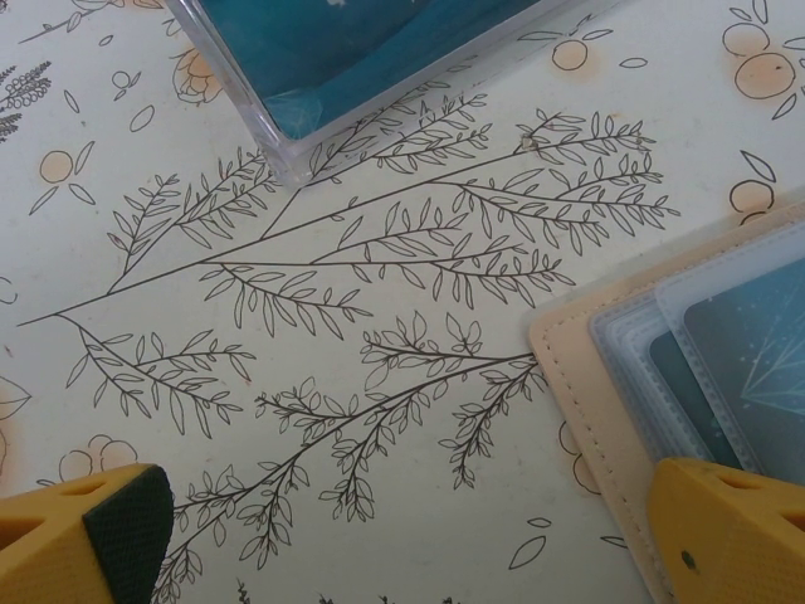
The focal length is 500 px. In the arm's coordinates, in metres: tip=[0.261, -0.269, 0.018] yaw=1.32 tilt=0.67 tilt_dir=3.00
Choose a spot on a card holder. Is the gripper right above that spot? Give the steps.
Card holder: at (585, 378)
Where the gripper would land: (412, 479)
Gap right in the picture ~ 0.037 m
Gap up in the picture ~ 0.020 m
Picture right, in the arm's axes = (cos(yaw), sin(yaw)) = (cos(1.32), sin(1.32)) = (0.248, 0.969)
Picture up, in the arm's axes = (-sin(yaw), cos(yaw)) = (-0.969, 0.248)
Move = gap right * picture right + gap up * picture up = 0.037 * (0.248, 0.969) + 0.020 * (-0.969, 0.248) = (-0.010, 0.041) m
Goal = tip + move = (0.261, -0.269) + (-0.010, 0.041) = (0.251, -0.228) m
Length of the move = sqrt((-0.010)**2 + 0.041**2) = 0.042 m
Lined up (within 0.02 m)? 0.042 >= 0.02, so no
